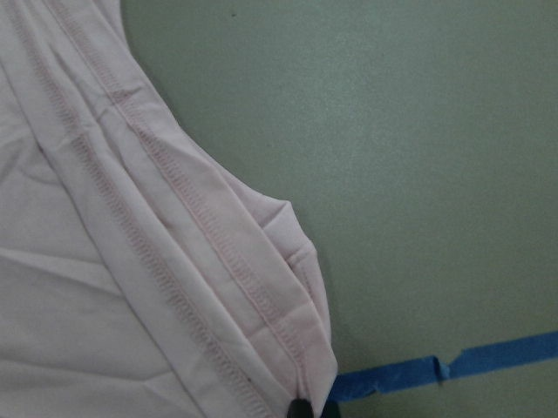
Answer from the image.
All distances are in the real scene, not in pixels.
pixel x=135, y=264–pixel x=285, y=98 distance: 105 millimetres
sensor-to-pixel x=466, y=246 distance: 178 millimetres
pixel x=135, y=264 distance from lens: 169 millimetres
